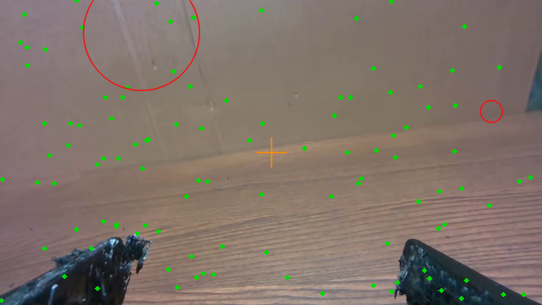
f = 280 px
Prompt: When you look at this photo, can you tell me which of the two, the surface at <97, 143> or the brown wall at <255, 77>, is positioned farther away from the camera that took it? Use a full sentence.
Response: Out of the surface at <97, 143> and the brown wall at <255, 77>, the one further from the camera is the surface at <97, 143>.

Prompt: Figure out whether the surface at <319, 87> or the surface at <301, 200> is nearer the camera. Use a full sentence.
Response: Between the surface at <301, 200> and the surface at <319, 87>, the one closer to the camera is the surface at <301, 200>.

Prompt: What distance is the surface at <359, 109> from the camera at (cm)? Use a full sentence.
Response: The surface at <359, 109> lies at roughly 60.0 centimeters from the camera.

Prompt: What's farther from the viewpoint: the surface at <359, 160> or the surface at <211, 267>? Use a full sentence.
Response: Seen from the camera, of the surface at <359, 160> and the surface at <211, 267> the further one is the surface at <359, 160>.

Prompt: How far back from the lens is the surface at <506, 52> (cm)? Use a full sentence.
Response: Seen from the camera, the surface at <506, 52> lies at a depth of 53.3 centimeters.

